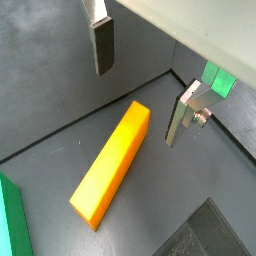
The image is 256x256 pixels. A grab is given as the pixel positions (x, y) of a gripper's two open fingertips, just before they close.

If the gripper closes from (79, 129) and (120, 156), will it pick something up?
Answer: No

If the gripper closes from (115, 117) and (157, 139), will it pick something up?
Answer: No

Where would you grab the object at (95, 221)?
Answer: [[97, 145], [141, 175]]

